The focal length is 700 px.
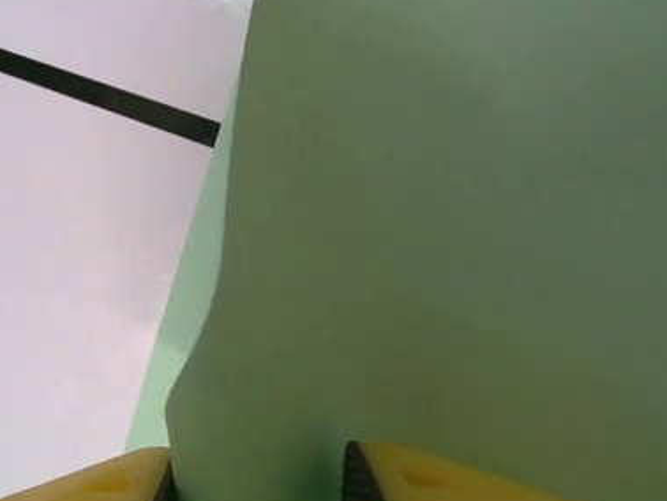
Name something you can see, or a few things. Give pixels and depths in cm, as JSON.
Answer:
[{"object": "paper", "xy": [537, 129], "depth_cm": 8.5}]

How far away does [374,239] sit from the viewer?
94 mm

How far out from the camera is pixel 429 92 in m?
0.09

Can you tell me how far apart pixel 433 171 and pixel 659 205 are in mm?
26

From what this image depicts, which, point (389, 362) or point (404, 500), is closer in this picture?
point (404, 500)

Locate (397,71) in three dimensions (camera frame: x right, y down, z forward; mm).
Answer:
(8, -22, 88)

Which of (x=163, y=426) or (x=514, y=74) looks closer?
(x=514, y=74)

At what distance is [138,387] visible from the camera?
0.389ft

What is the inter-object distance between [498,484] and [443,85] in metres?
0.05

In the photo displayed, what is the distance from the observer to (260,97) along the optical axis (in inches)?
3.75

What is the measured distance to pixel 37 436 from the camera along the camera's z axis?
0.431 ft

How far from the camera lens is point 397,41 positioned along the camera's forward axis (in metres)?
0.09

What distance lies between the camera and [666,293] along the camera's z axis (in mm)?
86

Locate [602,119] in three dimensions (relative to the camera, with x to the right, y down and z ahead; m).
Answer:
(0.030, -0.015, 0.083)

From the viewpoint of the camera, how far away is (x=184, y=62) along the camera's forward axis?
0.10 m

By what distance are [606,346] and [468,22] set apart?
43 millimetres
